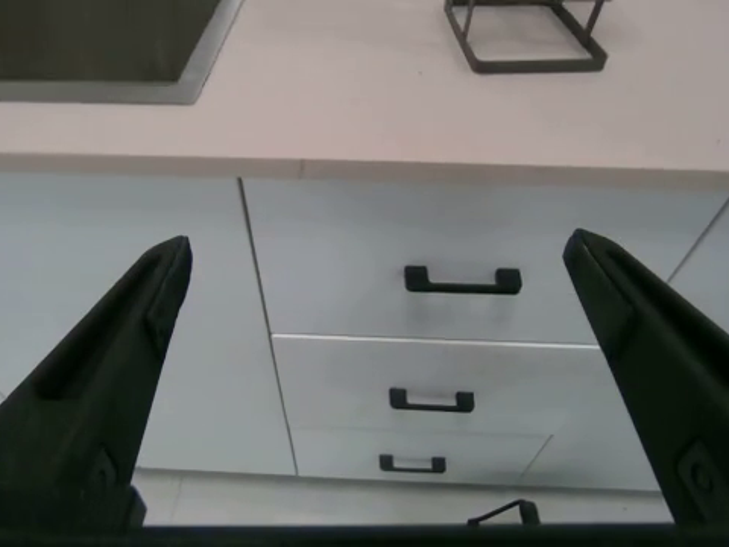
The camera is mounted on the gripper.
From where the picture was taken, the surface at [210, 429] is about 66.8 centimeters away.
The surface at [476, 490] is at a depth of 90.6 centimeters.
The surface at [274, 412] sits 62.9 centimeters from the camera.
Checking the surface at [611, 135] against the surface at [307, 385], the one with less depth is the surface at [611, 135].
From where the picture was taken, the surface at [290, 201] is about 36.2 centimeters away.
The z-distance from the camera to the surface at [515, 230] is 38.6 centimeters.
